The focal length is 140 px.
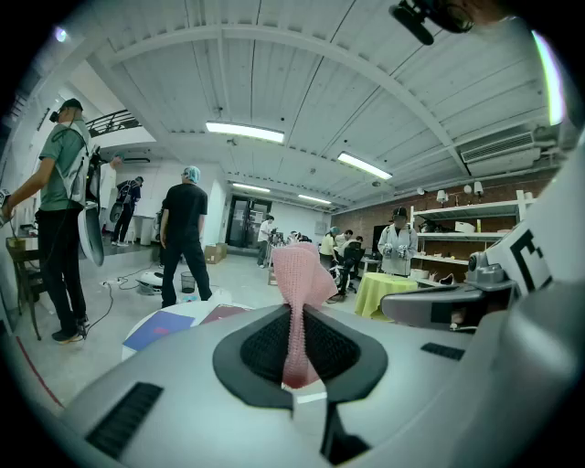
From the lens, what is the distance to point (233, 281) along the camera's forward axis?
99.82 inches

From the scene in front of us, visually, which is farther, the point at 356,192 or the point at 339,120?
the point at 356,192

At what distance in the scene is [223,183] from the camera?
13.858 ft

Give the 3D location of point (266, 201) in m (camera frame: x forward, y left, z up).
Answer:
(5.712, 1.205, 1.490)

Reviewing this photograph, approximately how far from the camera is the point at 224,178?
418.0 cm

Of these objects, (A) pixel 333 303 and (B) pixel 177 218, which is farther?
(A) pixel 333 303

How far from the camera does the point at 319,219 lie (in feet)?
19.29

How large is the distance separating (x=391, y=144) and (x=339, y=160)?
1147mm

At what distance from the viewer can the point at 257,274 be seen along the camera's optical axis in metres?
3.30

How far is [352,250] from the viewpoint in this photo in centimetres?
266.1

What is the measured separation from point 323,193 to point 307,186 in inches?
28.21

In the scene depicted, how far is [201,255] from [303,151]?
2709 mm

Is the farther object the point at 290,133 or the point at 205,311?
the point at 290,133

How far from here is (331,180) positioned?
3.77m

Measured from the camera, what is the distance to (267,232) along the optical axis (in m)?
4.08

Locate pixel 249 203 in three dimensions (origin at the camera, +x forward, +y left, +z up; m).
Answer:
(5.527, 1.867, 1.384)

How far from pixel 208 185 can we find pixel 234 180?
3.352ft
